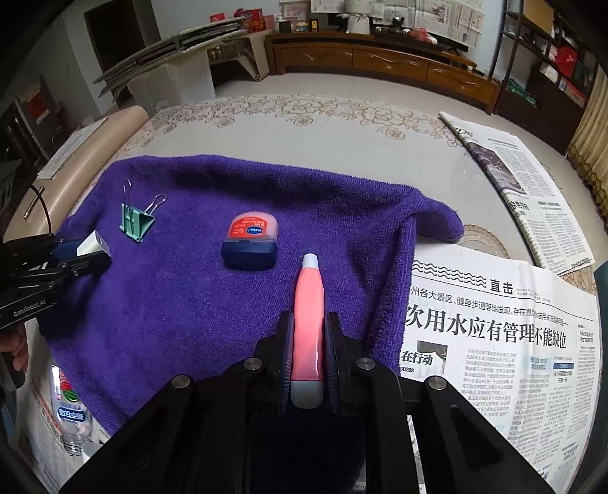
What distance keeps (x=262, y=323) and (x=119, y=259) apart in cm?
15.2

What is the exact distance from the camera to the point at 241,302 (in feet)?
0.460

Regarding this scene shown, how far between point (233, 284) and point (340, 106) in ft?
0.904

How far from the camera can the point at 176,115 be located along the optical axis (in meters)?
0.316

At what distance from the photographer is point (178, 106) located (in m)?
0.343

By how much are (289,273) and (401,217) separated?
76 millimetres

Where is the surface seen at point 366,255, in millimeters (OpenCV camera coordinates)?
(36, -3, 141)

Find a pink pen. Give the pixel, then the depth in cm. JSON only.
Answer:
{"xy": [308, 322], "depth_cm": 11.5}

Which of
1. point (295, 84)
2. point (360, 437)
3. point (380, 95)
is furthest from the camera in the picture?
point (295, 84)

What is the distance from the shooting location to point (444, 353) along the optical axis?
0.395 feet

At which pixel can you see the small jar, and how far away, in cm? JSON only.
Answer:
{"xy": [251, 243], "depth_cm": 13.8}

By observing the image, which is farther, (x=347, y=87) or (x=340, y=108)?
(x=347, y=87)

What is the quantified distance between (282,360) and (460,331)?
12.0 cm

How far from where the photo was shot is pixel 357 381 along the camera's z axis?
0.229ft

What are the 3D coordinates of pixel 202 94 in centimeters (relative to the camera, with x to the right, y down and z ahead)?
(-68.3, -106.6, 112.3)

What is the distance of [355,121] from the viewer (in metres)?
0.248

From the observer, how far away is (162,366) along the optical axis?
12.0cm

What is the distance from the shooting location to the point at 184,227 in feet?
0.568

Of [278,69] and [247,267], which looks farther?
[278,69]
